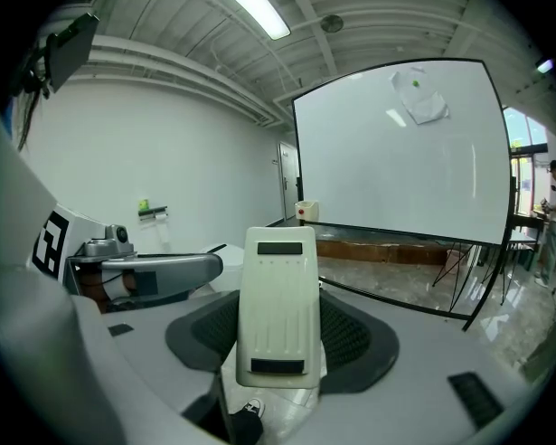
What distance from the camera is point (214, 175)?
180.7 centimetres

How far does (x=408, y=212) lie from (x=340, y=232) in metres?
1.804

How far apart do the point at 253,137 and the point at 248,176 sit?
2.797 feet

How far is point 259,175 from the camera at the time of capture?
2.643 metres

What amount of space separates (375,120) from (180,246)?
6.680 ft

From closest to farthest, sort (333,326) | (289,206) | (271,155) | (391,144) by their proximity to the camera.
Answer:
(333,326)
(391,144)
(271,155)
(289,206)

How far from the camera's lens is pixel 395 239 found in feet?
5.371

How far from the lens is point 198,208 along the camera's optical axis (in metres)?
1.625

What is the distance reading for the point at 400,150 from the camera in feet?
1.525

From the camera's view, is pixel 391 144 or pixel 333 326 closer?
pixel 333 326

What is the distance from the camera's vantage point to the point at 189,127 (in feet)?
4.587

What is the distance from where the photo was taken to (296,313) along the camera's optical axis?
75 mm

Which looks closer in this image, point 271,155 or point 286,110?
point 286,110

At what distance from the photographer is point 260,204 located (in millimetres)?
2703

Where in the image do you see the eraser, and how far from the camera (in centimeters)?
(278,300), 7.6 centimeters

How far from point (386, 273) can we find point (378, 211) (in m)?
1.405

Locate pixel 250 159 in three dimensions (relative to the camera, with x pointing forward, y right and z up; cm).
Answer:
(241.5, -51.0, 117.8)

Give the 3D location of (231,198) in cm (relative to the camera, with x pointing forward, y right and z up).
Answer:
(208.7, -72.8, 37.8)
